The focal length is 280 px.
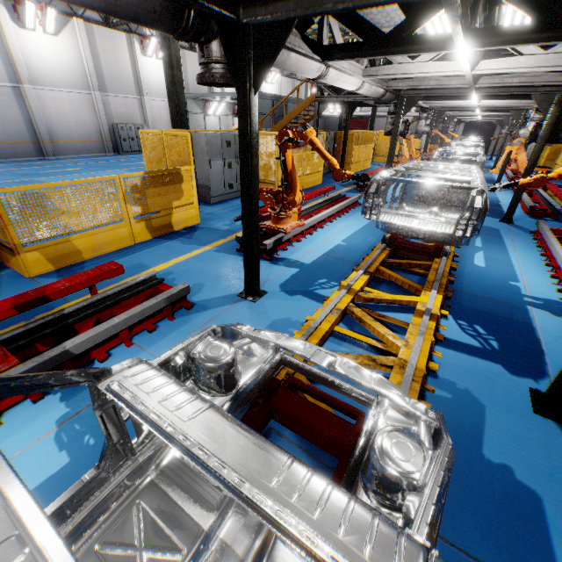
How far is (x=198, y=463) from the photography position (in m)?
1.08

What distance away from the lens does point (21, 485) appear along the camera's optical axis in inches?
25.1

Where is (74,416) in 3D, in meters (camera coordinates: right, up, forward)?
(-1.97, -1.29, 2.68)

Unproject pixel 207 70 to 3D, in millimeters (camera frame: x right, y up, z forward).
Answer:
(-833, 2389, 3191)

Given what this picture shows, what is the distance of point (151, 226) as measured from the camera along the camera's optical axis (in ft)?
22.0

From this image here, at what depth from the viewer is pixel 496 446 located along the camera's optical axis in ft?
8.36

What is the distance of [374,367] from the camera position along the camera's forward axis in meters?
3.19

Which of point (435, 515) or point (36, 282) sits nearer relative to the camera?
point (435, 515)

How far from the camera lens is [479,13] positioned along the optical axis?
4074mm

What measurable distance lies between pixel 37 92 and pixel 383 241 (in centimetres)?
2362

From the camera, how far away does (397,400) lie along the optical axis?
1.79 m

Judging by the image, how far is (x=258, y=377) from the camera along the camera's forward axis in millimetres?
2252

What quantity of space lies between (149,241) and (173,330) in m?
3.62

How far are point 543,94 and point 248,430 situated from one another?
10860 millimetres

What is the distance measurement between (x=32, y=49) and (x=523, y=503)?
27.3 m

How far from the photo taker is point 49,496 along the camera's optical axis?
2111mm

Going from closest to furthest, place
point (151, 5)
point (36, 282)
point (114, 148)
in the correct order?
1. point (151, 5)
2. point (36, 282)
3. point (114, 148)

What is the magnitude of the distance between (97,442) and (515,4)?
6341 mm

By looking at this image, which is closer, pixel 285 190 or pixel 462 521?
pixel 462 521

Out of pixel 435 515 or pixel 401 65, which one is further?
pixel 401 65

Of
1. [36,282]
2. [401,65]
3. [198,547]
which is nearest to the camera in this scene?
[198,547]

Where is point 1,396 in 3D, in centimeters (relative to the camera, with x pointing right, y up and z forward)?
(-102, -42, 102)

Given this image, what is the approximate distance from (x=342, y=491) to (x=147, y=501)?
1.46 m
